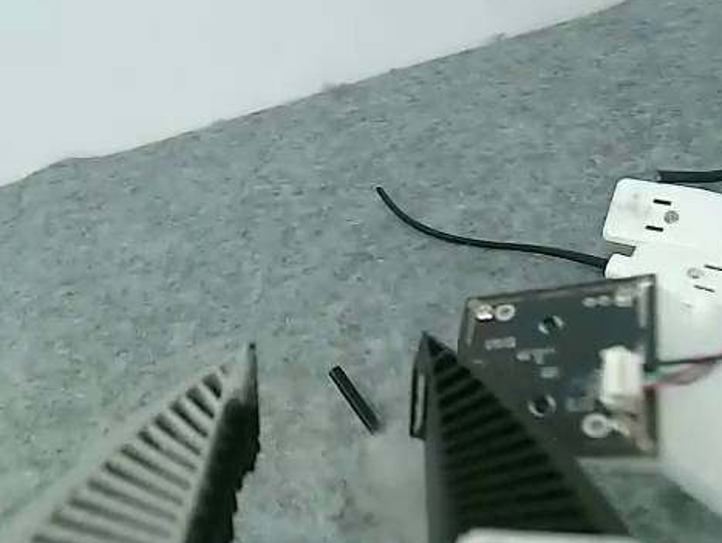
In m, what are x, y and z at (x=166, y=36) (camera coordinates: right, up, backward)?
(-0.117, 0.141, -0.409)

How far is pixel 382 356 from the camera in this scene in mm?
288

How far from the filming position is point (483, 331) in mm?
151

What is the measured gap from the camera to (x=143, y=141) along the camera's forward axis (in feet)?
1.463

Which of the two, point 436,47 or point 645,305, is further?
point 436,47

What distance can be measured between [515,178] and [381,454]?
168mm

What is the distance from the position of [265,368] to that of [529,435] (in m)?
0.202

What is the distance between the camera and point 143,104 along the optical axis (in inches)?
16.97

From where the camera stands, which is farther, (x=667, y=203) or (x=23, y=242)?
(x=23, y=242)

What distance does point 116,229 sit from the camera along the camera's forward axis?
1.258 feet

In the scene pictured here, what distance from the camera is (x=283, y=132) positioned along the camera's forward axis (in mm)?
429

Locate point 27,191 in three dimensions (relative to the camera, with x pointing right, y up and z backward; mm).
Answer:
(-210, 50, -429)

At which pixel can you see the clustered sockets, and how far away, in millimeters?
(682,240), 282 millimeters

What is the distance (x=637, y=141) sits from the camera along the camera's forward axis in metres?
0.361

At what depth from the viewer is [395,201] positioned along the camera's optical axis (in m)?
0.360

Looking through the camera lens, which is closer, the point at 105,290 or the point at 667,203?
the point at 667,203

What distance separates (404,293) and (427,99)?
0.538ft

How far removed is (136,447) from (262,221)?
0.906 feet
